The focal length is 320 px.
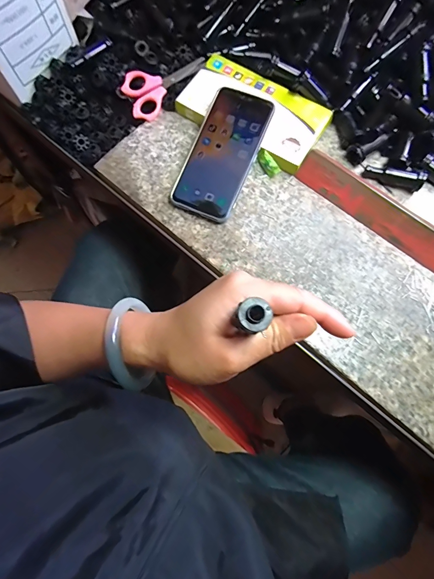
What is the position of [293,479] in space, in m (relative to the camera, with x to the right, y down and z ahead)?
(0.108, 0.269, 0.459)

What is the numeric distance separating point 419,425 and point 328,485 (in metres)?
0.184

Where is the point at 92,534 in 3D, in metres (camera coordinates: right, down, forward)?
(-0.080, 0.158, 0.209)

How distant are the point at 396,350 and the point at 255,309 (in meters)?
0.252

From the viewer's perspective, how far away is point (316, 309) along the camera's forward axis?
196 millimetres

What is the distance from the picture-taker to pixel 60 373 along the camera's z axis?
0.268 metres

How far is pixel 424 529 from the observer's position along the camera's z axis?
94.7cm

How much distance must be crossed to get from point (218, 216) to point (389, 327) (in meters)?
0.226

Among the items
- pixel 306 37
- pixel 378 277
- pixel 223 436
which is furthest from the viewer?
pixel 223 436

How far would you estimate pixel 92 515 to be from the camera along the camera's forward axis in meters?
0.216

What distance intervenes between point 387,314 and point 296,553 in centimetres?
33.0

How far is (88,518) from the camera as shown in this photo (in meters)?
0.213

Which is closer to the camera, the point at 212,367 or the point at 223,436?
the point at 212,367

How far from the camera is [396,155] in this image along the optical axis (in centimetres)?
39.0

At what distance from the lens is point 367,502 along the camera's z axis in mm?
422

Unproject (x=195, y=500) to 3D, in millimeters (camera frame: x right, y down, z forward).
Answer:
(-22, 211, 325)

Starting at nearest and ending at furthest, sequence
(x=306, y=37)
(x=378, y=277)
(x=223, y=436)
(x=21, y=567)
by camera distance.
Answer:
(x=21, y=567) < (x=378, y=277) < (x=306, y=37) < (x=223, y=436)

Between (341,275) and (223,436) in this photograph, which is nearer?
(341,275)

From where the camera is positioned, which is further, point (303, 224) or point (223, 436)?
point (223, 436)

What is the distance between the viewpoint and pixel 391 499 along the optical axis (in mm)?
425

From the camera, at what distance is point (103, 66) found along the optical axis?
1.411 ft

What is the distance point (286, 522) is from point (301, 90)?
558 mm

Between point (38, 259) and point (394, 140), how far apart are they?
1.303 m
